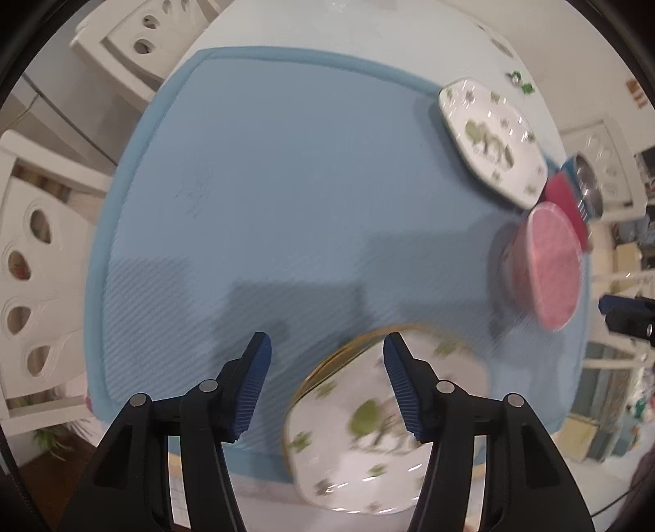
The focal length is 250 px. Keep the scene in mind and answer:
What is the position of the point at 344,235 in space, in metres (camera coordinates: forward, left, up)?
(0.189, -0.015, 0.029)

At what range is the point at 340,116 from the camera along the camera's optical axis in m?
0.203

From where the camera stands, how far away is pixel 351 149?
199 mm

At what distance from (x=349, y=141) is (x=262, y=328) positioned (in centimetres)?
17.2

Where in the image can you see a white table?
[368, 29]

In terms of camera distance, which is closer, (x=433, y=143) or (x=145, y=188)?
(x=145, y=188)

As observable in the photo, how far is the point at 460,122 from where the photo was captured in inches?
8.77

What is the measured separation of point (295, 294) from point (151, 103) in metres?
0.270

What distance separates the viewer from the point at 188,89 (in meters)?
0.192

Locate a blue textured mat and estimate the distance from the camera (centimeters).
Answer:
(286, 196), 18.8 centimeters

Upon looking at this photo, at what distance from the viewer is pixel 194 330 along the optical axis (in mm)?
167

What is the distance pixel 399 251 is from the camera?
19.3cm

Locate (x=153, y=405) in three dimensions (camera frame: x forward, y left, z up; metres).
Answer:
(0.065, 0.060, -0.047)

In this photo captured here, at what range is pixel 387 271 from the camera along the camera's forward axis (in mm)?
190

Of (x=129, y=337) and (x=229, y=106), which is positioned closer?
(x=129, y=337)

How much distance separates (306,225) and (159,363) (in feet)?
0.527

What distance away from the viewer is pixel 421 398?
0.240ft

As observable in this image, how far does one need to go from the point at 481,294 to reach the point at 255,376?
0.205 meters

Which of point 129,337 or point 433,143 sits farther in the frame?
point 433,143

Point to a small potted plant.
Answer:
(53, 440)
